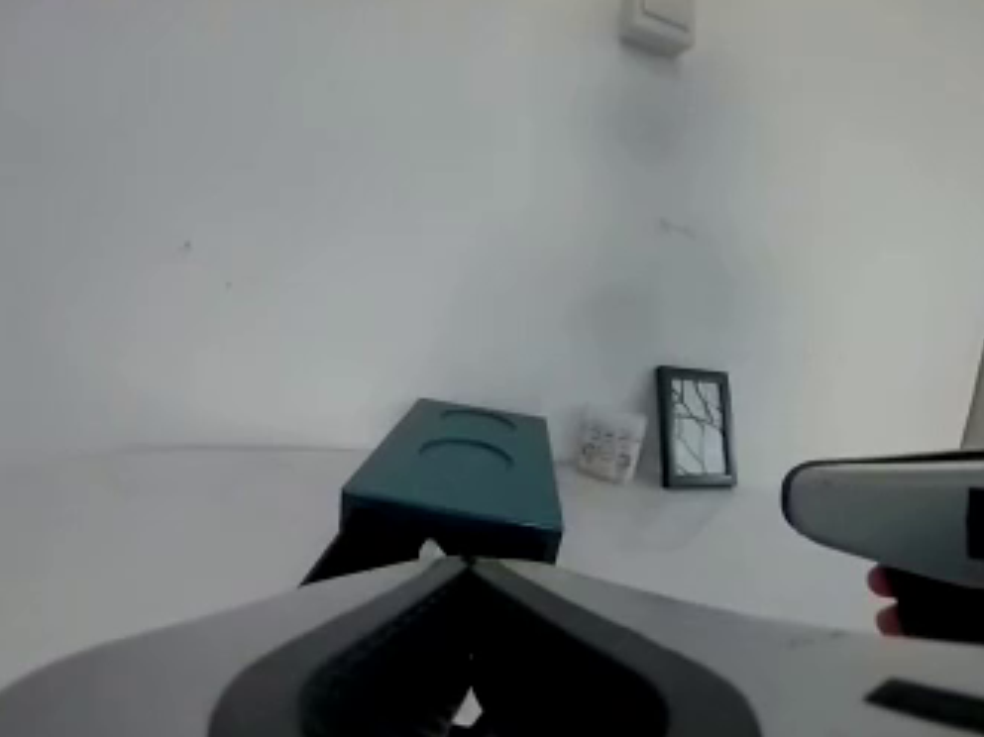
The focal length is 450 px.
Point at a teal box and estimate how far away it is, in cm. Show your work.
Pixel: (453, 471)
Edges: (363, 463), (556, 496)
Size in the image = sqrt((556 - 363)**2 + (496 - 463)**2) = 196 px
Real size ~ 14.5 cm
Depth = focal length * real size / size in the image = 450 * 14.5 / 196 = 33.3 cm
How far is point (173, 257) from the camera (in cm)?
43.3
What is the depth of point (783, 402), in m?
0.586
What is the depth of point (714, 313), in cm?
54.4
